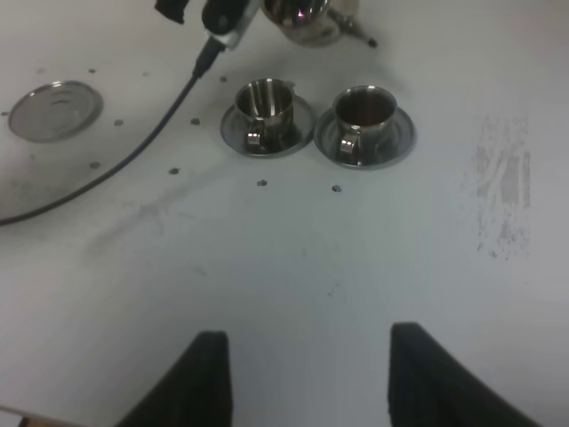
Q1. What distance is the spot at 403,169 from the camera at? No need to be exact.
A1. It's roughly 49 cm from the lens.

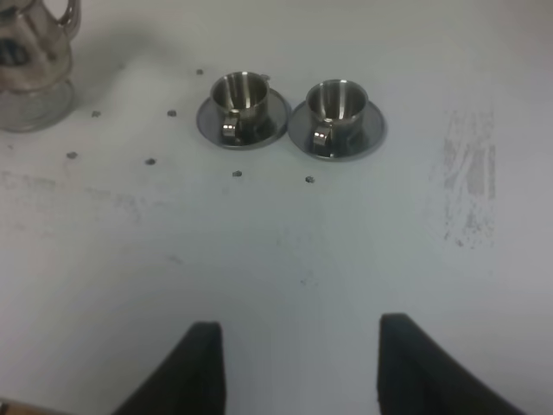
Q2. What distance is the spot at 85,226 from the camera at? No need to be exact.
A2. It's roughly 47 cm from the lens.

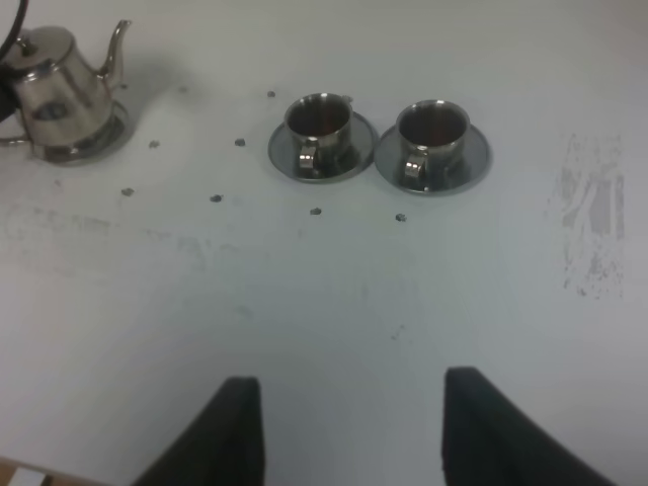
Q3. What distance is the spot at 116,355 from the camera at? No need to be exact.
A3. It's roughly 43 cm from the lens.

